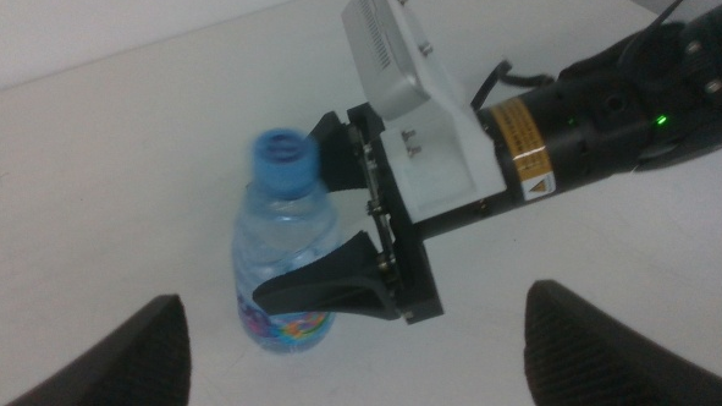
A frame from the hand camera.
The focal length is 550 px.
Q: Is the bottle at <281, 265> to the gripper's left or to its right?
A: left
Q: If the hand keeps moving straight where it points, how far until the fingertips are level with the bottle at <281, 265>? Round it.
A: 15 cm
